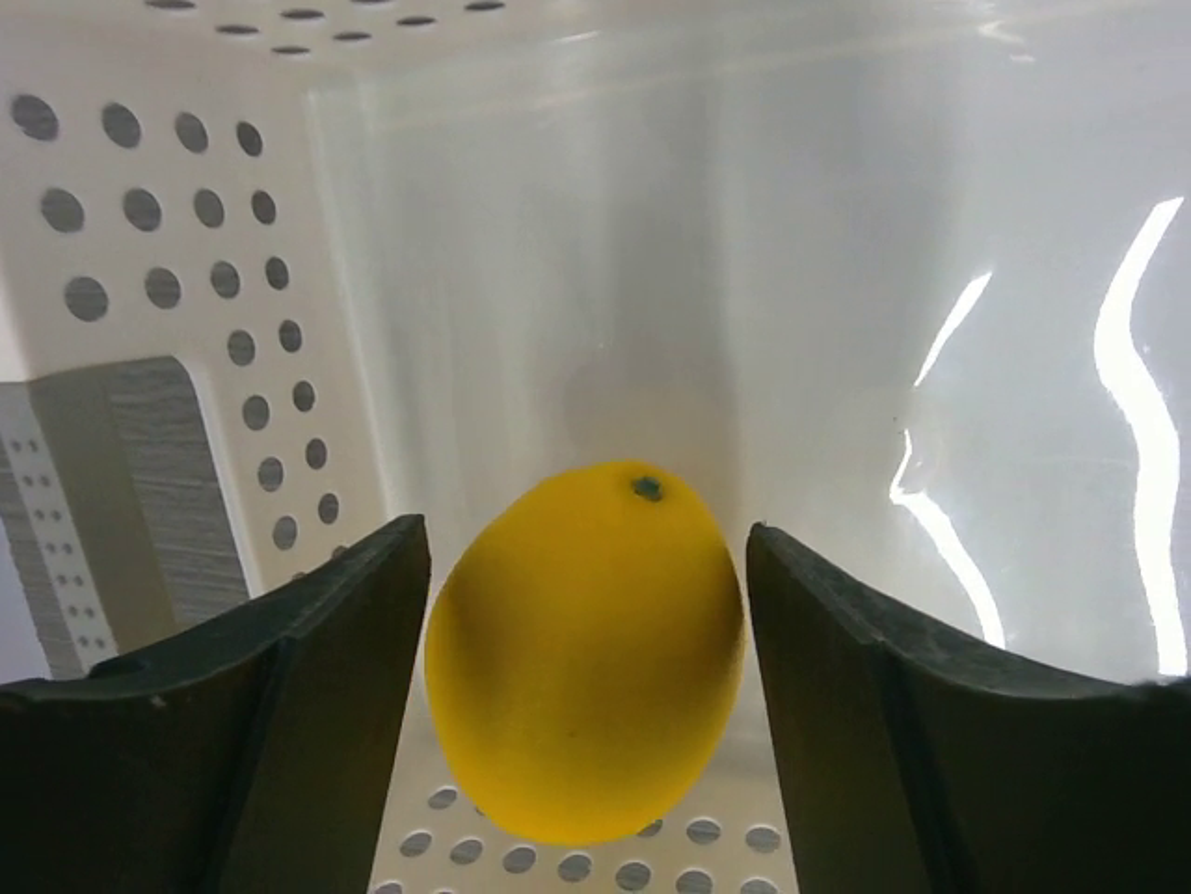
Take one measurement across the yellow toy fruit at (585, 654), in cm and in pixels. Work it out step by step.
True size: about 6.8 cm
Edges: (543, 484), (630, 832)
Apparent size = sqrt((630 - 543)^2 + (832 - 484)^2) = 359 px
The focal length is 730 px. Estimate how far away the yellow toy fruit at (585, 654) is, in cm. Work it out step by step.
Distance from the camera = focal length * true size / apparent size = 730 * 6.8 / 359 = 13.8 cm
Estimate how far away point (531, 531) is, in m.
0.138
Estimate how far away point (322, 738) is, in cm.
8.4
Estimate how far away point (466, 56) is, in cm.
16.3
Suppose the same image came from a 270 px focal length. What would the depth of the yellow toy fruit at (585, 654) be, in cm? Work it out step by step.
Distance from the camera = focal length * true size / apparent size = 270 * 6.8 / 359 = 5.1 cm
